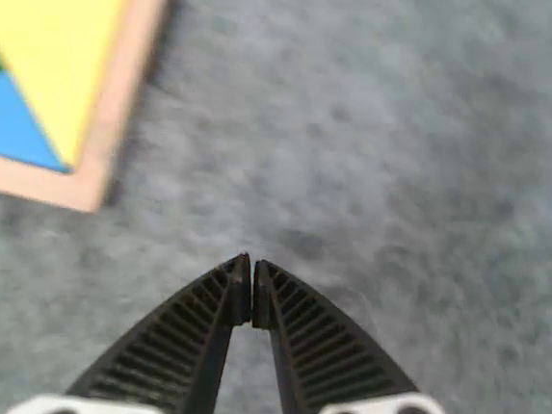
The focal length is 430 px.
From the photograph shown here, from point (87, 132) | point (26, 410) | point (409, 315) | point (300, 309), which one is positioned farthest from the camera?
point (409, 315)

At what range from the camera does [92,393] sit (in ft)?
0.258

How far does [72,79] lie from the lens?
128mm

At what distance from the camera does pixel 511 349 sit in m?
0.153

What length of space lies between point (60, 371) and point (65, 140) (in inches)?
2.85

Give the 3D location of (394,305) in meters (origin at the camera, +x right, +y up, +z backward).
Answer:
(0.041, -0.034, -0.149)

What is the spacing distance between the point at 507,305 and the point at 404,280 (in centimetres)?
3.9

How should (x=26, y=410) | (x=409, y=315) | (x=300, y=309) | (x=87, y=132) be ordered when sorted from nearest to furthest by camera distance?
(x=26, y=410) → (x=300, y=309) → (x=87, y=132) → (x=409, y=315)

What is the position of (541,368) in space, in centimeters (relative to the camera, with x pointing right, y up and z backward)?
(9.5, -5.8, -15.5)

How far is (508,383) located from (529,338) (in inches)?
0.70

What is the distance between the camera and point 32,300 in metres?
0.138

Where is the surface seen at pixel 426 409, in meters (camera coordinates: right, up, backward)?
(0.026, -0.034, -0.074)

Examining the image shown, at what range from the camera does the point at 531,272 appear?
15.3 cm

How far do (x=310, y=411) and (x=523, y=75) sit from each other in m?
0.137

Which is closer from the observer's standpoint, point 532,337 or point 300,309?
point 300,309

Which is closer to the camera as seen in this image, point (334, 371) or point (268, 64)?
point (334, 371)

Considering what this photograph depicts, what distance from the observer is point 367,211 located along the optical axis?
148mm

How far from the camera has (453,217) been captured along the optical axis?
150 mm

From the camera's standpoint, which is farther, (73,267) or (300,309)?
(73,267)

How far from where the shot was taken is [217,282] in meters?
0.111

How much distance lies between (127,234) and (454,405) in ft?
0.414

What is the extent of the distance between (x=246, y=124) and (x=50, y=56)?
6.0 centimetres

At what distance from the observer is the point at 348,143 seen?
0.147m
